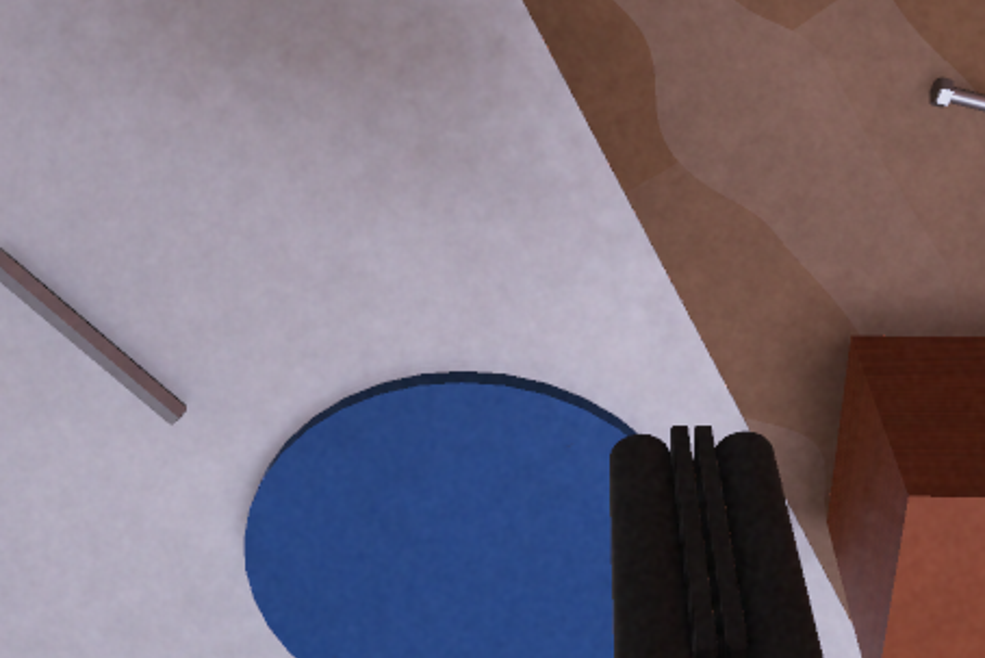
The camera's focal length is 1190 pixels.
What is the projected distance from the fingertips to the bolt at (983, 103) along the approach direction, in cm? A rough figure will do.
About 9 centimetres
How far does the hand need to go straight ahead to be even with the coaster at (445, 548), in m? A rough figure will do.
About 0.09 metres
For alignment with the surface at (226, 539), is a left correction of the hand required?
Yes
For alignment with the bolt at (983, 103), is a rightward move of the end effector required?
Yes
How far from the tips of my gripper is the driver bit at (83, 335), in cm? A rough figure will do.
About 14 centimetres
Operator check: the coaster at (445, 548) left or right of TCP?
Left
